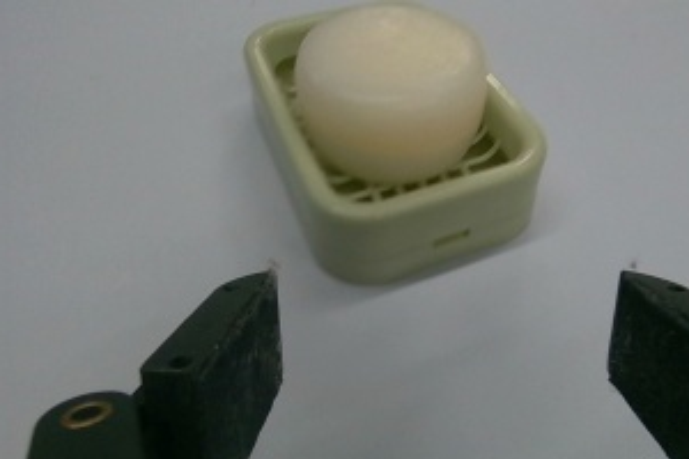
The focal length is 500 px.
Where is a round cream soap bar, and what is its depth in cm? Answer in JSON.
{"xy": [391, 67], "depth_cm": 16.4}
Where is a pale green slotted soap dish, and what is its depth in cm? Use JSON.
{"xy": [384, 230], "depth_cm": 15.6}
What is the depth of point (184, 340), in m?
0.074
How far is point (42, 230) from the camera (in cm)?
18.8
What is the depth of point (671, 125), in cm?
22.6
